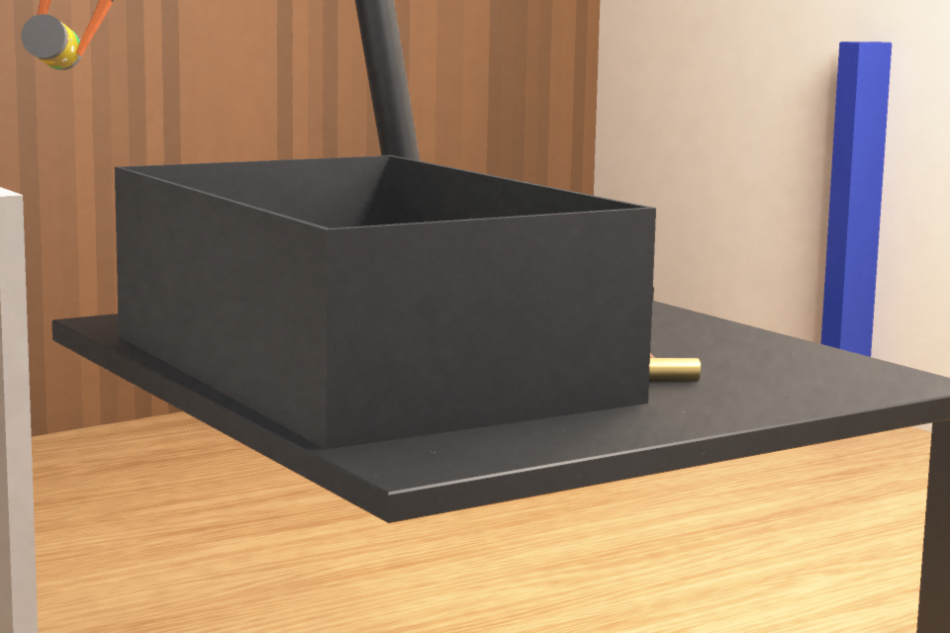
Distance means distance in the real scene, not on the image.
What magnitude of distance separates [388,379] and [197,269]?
0.34m

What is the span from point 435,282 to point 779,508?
8.103ft

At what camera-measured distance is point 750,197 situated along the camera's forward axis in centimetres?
511.3

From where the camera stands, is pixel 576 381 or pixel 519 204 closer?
pixel 576 381

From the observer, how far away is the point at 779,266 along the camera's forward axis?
16.583ft

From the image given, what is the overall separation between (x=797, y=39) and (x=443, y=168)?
2.98 metres

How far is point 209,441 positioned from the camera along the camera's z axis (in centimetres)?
445.0

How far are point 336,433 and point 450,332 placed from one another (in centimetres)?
15.8

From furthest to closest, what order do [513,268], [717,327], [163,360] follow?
[717,327] → [163,360] → [513,268]

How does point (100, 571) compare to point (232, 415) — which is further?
point (100, 571)

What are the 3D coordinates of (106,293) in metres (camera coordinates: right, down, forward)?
(-1.011, -0.064, 4.536)

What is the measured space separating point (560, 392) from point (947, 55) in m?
3.09

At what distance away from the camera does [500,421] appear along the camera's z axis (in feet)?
5.72

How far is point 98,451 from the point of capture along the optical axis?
4337mm

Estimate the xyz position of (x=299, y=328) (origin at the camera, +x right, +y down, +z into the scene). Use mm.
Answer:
(-177, 12, 1668)

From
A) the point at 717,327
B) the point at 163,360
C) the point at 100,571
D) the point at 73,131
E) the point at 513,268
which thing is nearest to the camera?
the point at 513,268

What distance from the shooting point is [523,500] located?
398.9 centimetres

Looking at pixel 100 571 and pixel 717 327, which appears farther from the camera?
pixel 100 571

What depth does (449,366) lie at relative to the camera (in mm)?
1698

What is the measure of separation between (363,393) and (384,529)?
215.0 centimetres

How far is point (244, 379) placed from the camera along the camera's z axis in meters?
1.80

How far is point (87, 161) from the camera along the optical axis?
174.67 inches

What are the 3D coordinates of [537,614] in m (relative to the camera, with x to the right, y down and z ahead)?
(0.124, 0.589, 3.267)
